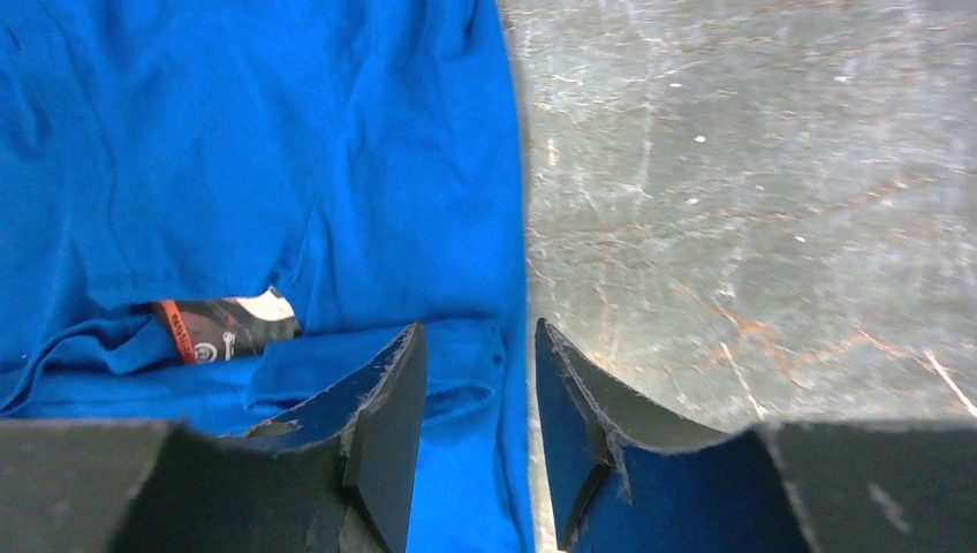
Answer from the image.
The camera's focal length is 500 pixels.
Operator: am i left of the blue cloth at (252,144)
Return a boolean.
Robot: false
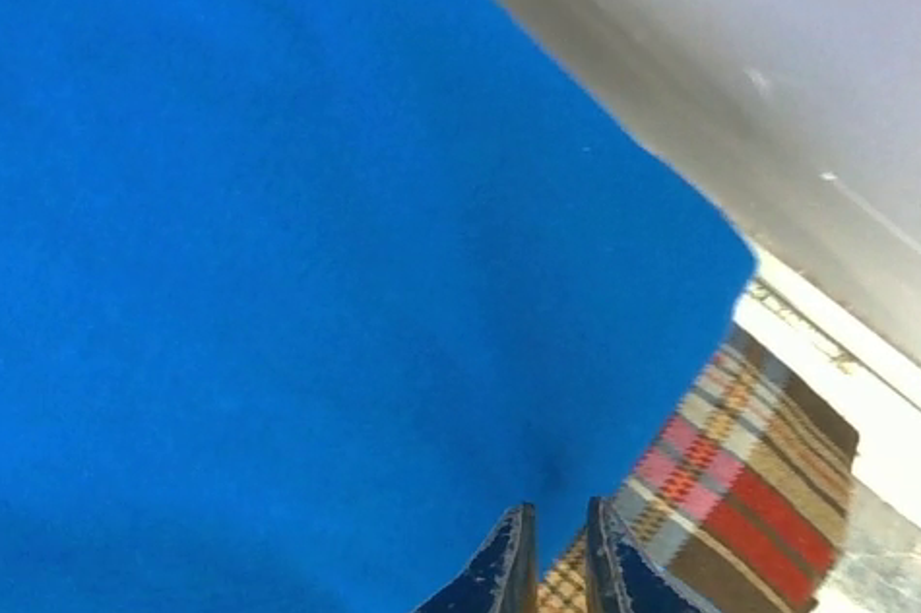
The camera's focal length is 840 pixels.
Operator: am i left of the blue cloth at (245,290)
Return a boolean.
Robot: false
